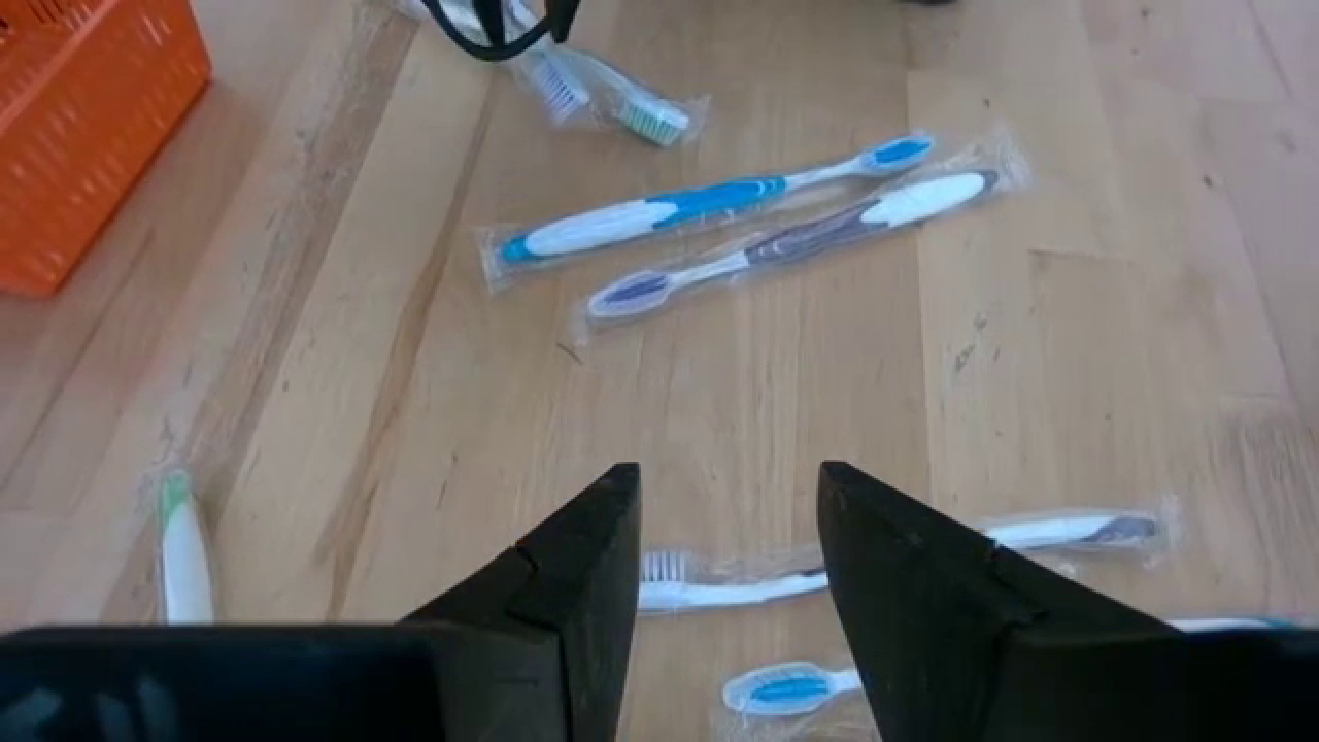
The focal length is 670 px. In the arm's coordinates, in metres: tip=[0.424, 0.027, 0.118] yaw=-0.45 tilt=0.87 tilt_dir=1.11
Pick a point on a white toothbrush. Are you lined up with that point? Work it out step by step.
White toothbrush: pixel (716, 592)
Going straight down, the gripper lands at: (692, 609)
Gap right in the picture ≈ 0.007 m
Gap up in the picture ≈ 0.006 m
Picture right, in the arm's axes = (cos(yaw), sin(yaw)) = (cos(-0.45), sin(-0.45)) = (0.900, -0.435)
Picture up, in the arm's axes = (-sin(yaw), cos(yaw)) = (0.435, 0.900)
Move = gap right × picture right + gap up × picture up = 0.007 × (0.900, -0.435) + 0.006 × (0.435, 0.900) = (0.009, 0.002) m
Goal = tip + move = (0.424, 0.027) + (0.009, 0.002) = (0.433, 0.029) m
Length of the move = √(0.009² + 0.002²) = 0.009 m
Lined up (within 0.02 m)? 0.009 < 0.02, so yes
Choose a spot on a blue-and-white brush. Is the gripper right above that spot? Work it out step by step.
Blue-and-white brush: pixel (701, 209)
Going straight down, the gripper lands at: (692, 609)
Gap right in the picture ≈ 0.006 m
Gap up in the picture ≈ 0.154 m
Picture right, in the arm's axes = (cos(yaw), sin(yaw)) = (cos(-0.45), sin(-0.45)) = (0.900, -0.435)
Picture up, in the arm's axes = (-sin(yaw), cos(yaw)) = (0.435, 0.900)
Move = gap right × picture right + gap up × picture up = 0.006 × (0.900, -0.435) + 0.154 × (0.435, 0.900) = (0.072, 0.136) m
Goal = tip + move = (0.424, 0.027) + (0.072, 0.136) = (0.496, 0.163) m
Length of the move = √(0.072² + 0.136²) = 0.154 m
Lined up (within 0.02 m)? 0.154 ≥ 0.02, so no
